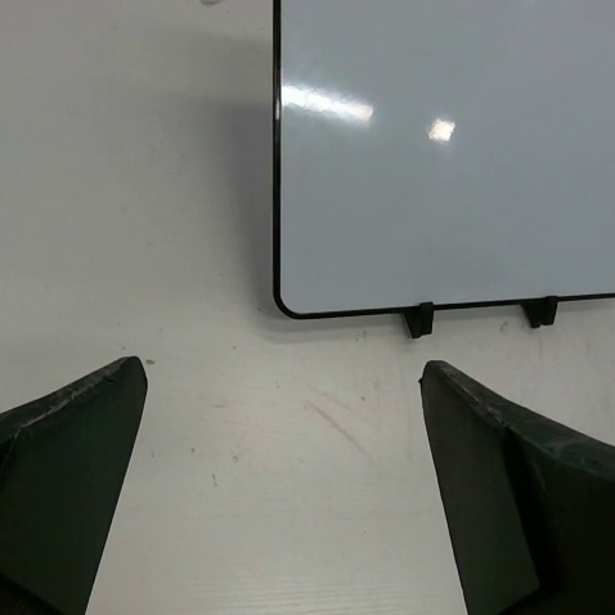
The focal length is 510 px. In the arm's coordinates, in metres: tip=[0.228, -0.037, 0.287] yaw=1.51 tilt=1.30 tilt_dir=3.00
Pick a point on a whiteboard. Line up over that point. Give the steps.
Whiteboard: pixel (472, 147)
Going straight down, the gripper lands at: (194, 469)
Error right in the picture ~ 0.207 m
Error up in the picture ~ 0.266 m
Picture right, in the arm's axes = (cos(yaw), sin(yaw)) = (cos(1.51), sin(1.51)) = (0.061, 0.998)
Picture up, in the arm's axes = (-sin(yaw), cos(yaw)) = (-0.998, 0.061)
Move = error right * picture right + error up * picture up = 0.207 * (0.061, 0.998) + 0.266 * (-0.998, 0.061) = (-0.253, 0.223) m
Goal = tip + move = (0.228, -0.037) + (-0.253, 0.223) = (-0.025, 0.186) m
Length of the move = sqrt((-0.253)**2 + 0.223**2) = 0.337 m
Lined up to begin with (within 0.02 m)? 0.337 >= 0.02, so no
